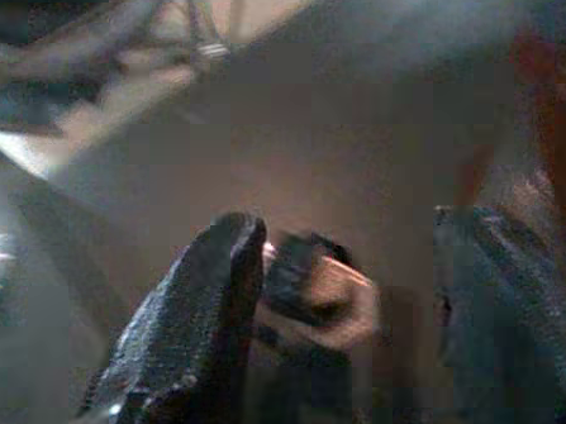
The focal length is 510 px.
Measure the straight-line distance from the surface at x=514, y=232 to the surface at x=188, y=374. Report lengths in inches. 2.2 inches
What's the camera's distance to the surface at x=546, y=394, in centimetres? 6.4 centimetres
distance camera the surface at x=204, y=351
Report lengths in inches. 2.6 inches
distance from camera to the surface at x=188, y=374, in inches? 2.5 inches
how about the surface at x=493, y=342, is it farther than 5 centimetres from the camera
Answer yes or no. yes
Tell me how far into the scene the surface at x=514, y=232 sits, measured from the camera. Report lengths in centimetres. 8.2 centimetres
